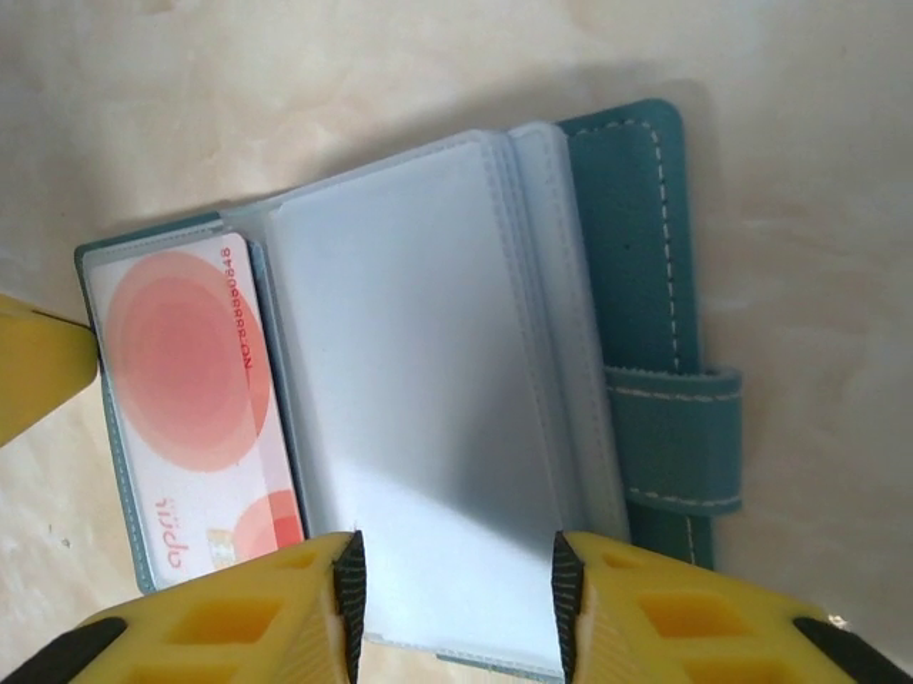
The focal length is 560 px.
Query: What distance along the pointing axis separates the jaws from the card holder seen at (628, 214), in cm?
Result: 1.9
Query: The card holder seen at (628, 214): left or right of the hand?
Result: right
